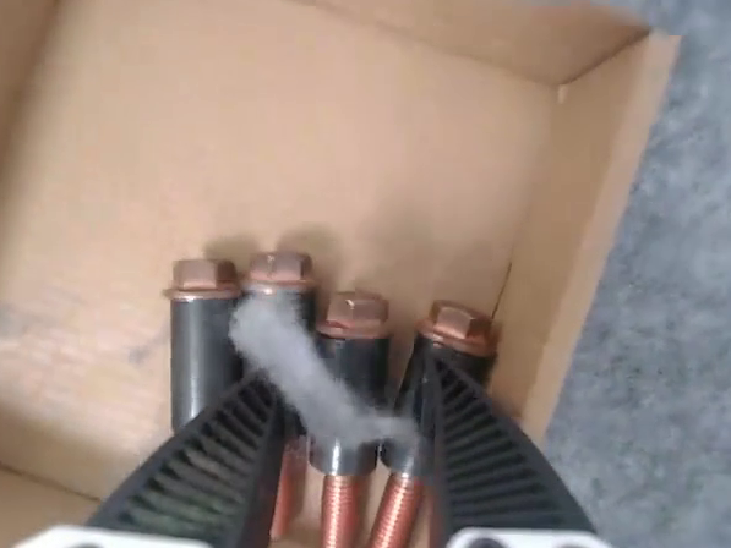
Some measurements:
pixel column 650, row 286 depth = 15.3 centimetres
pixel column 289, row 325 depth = 13.4 centimetres
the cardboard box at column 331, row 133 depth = 15.0 centimetres
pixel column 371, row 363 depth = 13.7 centimetres
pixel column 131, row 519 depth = 8.1 centimetres
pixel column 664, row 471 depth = 15.2 centimetres
